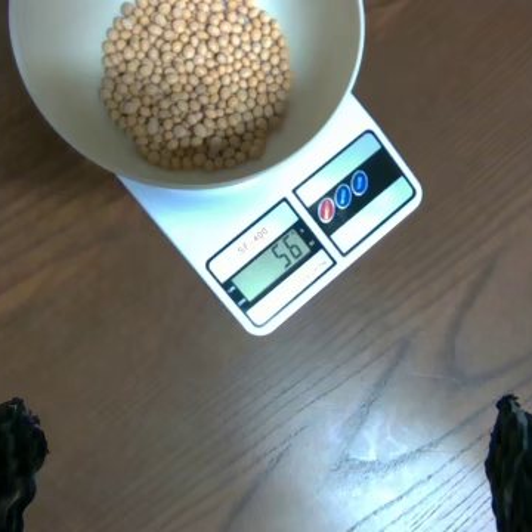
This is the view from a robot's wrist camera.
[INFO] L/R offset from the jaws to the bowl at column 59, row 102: left: 10.4 centimetres
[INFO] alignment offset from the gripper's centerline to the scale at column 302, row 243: right: 2.1 centimetres, down: 5.1 centimetres
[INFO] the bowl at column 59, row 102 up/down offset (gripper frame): up: 4.1 centimetres
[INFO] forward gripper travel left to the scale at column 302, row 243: 21.6 centimetres
